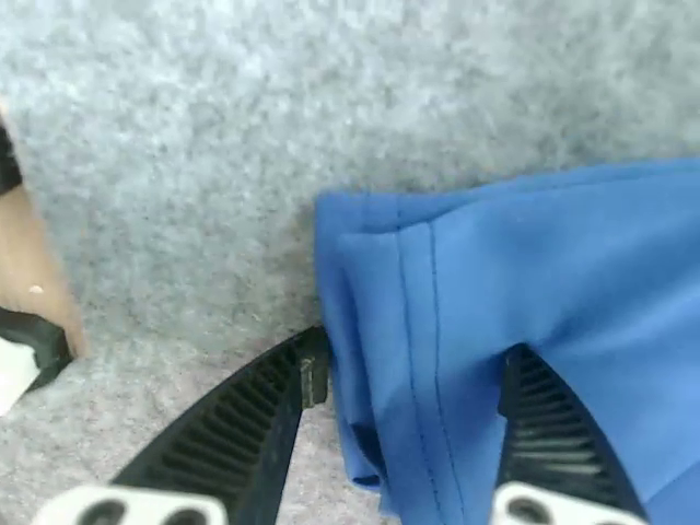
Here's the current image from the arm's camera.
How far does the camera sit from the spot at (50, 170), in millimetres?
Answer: 99mm
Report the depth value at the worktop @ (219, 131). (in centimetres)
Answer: 9.3cm
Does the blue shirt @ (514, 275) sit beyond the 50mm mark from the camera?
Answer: yes
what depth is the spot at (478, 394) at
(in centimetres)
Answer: 11.7cm
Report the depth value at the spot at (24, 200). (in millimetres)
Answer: 107mm
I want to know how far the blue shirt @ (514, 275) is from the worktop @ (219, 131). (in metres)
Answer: 0.065m
